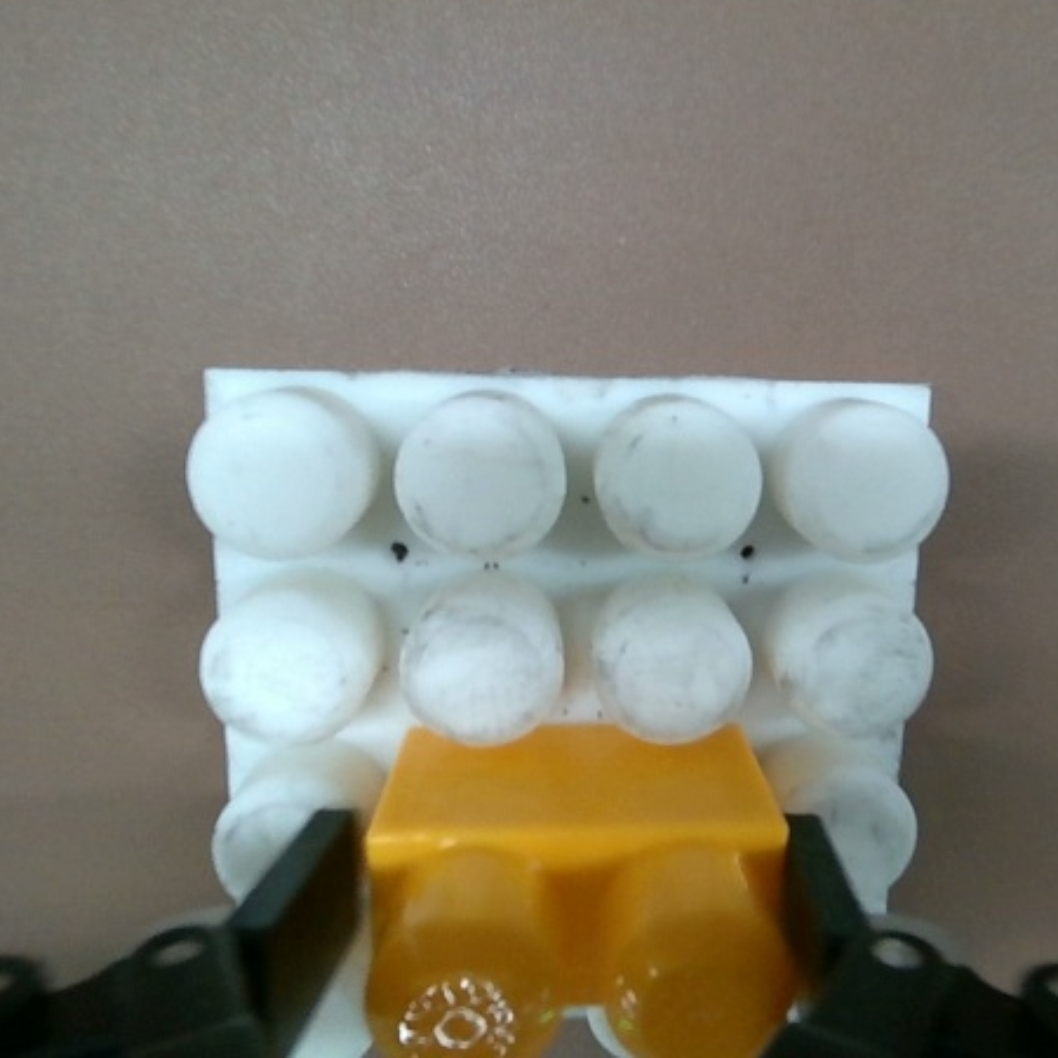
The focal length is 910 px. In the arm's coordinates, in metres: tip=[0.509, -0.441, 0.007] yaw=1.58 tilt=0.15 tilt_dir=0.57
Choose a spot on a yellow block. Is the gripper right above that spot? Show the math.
Yellow block: pixel (572, 859)
Going straight down, the gripper lands at: (566, 848)
Gap right in the image ~ 0.001 m
Gap up in the image ~ 0.016 m
Image right, in the arm's axes = (cos(yaw), sin(yaw)) = (cos(1.58), sin(1.58)) = (-0.009, 1.000)
Image up, in the arm's axes = (-sin(yaw), cos(yaw)) = (-1.000, -0.009)
Move = gap right * image right + gap up * image up = 0.001 * (-0.009, 1.000) + 0.016 * (-1.000, -0.009) = (-0.016, 0.001) m
Goal = tip + move = (0.509, -0.441) + (-0.016, 0.001) = (0.493, -0.440) m
Length of the move = sqrt((-0.016)**2 + 0.001**2) = 0.016 m
Lined up (within 0.02 m)? 0.016 < 0.02, so yes
